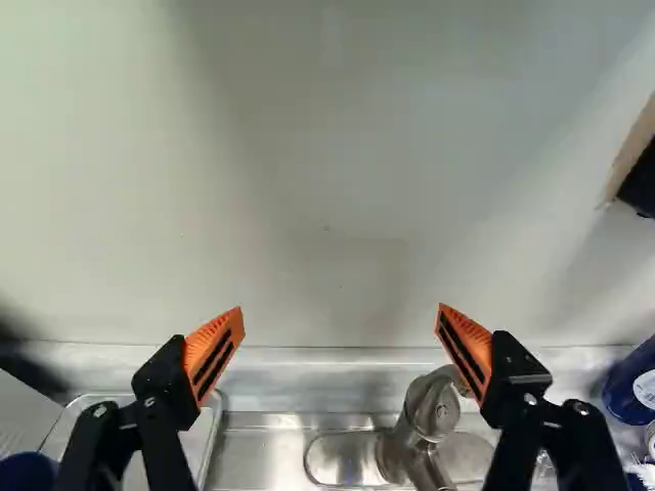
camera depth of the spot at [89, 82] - 15.4 centimeters
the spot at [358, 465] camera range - 32.1 centimeters
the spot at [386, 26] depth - 14.0 centimeters
